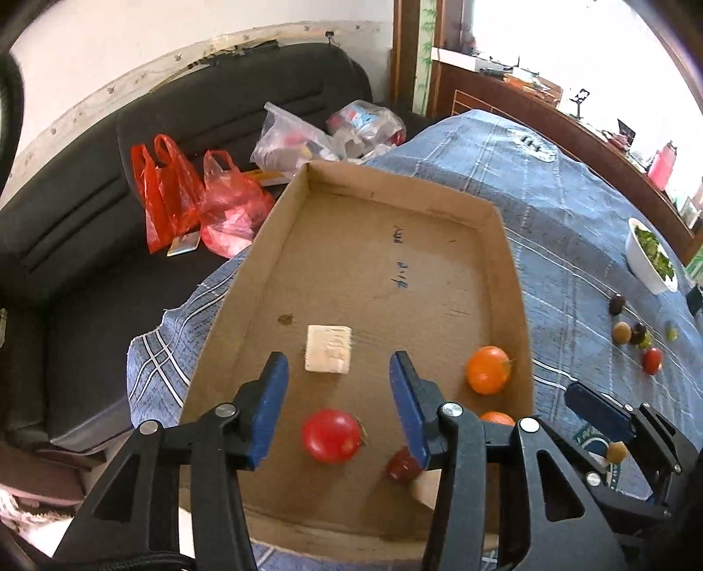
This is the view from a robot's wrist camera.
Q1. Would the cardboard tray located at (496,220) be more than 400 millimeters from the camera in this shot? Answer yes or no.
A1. No.

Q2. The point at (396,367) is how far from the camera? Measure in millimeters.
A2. The point at (396,367) sits 107 millimeters from the camera.

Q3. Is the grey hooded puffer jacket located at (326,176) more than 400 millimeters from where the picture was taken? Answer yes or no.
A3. I'd need a view that shows the grey hooded puffer jacket, and this one doesn't.

